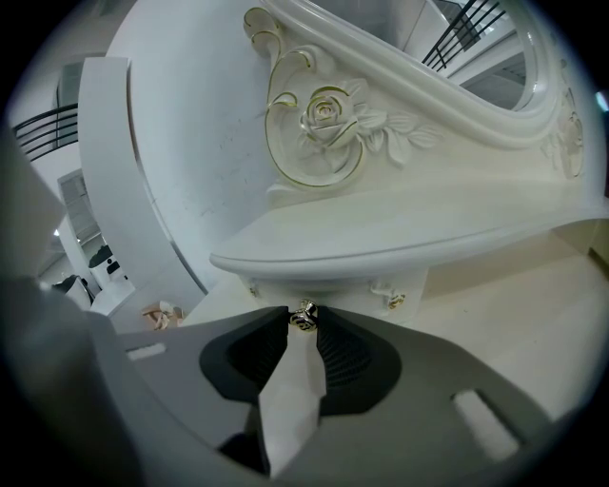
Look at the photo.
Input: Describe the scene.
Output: A gripper with dark ribbed fingers reaches toward an ornate white piece of furniture with a curved shelf and a mirror above it. Carved roses and leaves with gold trim decorate the frame. White walls and dark railings can be seen in the background and in the reflection.
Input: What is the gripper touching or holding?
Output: A small ornate gold-and-white knob
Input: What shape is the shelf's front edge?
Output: Curved and rounded
Input: please estimate depth for the small brass-coloured knob at pixel <304, 315>
Roughly is fine. Answer in a sentence.
Output: The small brass-coloured knob at pixel <304, 315> lies at roughly 10 centimeters from the camera.
